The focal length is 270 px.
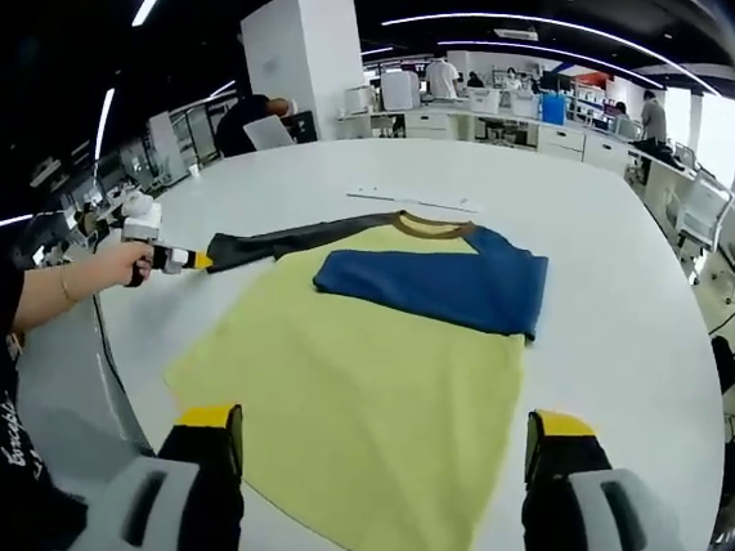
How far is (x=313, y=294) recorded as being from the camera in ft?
1.108

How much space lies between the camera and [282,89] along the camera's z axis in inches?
94.18

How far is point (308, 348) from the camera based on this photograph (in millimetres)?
271

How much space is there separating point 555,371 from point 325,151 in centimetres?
109.7

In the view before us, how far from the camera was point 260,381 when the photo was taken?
0.799ft

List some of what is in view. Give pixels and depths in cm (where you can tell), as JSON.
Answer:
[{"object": "brown collar", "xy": [435, 224], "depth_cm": 42.6}, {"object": "garment", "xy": [368, 380], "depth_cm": 23.3}, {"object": "blue sleeve", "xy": [439, 283], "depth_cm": 31.2}, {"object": "thin pale strip", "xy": [413, 200], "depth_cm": 51.6}, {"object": "big white table", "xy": [626, 278]}, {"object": "dark sleeve", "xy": [297, 242], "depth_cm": 42.9}]

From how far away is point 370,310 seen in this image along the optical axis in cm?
30.0

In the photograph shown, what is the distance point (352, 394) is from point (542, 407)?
0.170m

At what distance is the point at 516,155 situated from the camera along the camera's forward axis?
28.95 inches

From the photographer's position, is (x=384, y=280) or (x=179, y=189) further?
(x=179, y=189)

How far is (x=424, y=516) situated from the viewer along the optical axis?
0.131 m

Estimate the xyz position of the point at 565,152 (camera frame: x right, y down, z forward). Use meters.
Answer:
(1.525, -0.984, 1.539)

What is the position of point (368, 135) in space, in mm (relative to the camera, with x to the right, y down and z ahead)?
(0, -1715, 3016)

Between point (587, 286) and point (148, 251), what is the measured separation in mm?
623

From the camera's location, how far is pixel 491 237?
14.68 inches

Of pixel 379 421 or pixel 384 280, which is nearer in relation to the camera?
pixel 379 421

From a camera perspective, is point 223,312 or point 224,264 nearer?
point 223,312

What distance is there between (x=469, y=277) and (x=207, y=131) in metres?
6.985
